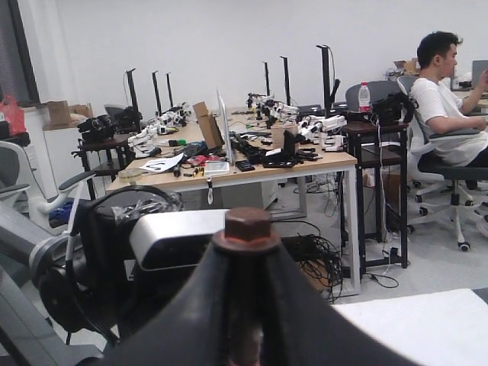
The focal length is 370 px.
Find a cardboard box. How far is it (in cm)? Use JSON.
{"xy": [207, 122], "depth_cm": 219.0}
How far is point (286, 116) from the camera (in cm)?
302.3
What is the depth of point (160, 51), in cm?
430.0
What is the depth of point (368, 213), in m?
2.45
